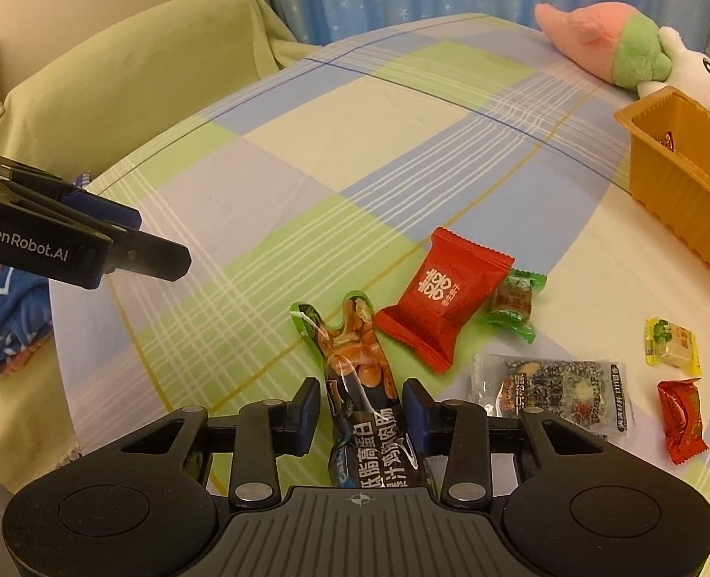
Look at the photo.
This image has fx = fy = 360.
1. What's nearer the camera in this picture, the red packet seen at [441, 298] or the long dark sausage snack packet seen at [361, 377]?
long dark sausage snack packet
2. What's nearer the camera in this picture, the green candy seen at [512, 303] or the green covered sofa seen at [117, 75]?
green candy
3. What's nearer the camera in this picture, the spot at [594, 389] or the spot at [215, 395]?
spot at [594, 389]
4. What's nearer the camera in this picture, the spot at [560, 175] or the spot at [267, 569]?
spot at [267, 569]
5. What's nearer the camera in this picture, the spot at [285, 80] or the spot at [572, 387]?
spot at [572, 387]
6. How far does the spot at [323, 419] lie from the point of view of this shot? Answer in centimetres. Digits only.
16.1
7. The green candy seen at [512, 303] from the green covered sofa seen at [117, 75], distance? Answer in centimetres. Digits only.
121.0
